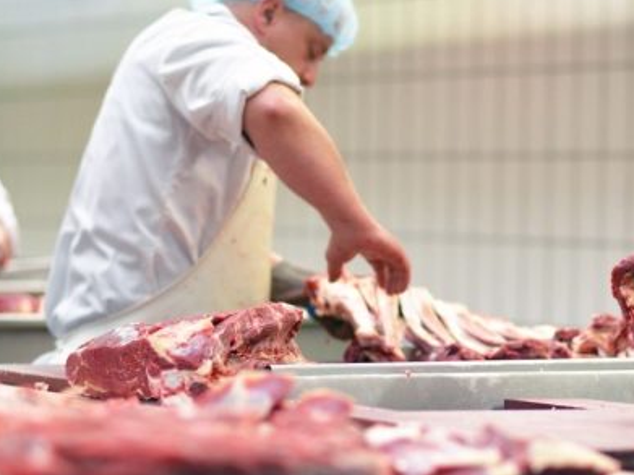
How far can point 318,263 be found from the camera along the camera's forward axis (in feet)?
29.5

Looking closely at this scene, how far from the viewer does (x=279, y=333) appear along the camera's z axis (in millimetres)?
3411

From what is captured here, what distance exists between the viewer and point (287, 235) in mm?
9202

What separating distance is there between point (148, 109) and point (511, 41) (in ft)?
12.9

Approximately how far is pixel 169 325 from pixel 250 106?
93cm

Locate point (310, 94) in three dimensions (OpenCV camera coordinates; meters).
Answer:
(-0.03, -0.72, 8.95)

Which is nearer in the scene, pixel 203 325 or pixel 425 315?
pixel 203 325

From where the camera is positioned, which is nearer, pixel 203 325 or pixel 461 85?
pixel 203 325

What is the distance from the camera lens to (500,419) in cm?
273

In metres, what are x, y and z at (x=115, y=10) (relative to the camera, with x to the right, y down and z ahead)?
(-1.14, -1.28, 10.12)

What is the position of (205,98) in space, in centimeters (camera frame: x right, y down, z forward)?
(-26, -33, 422)

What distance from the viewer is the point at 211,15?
460 centimetres

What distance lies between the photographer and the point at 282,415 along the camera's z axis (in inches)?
84.1

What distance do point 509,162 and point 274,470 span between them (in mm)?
6544

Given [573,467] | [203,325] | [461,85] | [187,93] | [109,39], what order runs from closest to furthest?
[573,467] → [203,325] → [187,93] → [461,85] → [109,39]

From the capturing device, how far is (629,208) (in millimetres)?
7568

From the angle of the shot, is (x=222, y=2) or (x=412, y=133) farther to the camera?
(x=412, y=133)

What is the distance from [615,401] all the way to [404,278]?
1020 mm

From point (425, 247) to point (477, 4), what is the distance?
1185 mm

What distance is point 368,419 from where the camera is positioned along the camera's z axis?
253 cm

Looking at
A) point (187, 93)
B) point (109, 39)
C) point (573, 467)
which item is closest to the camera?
point (573, 467)

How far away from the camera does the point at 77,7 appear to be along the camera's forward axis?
1045cm

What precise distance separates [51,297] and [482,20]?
4073 mm
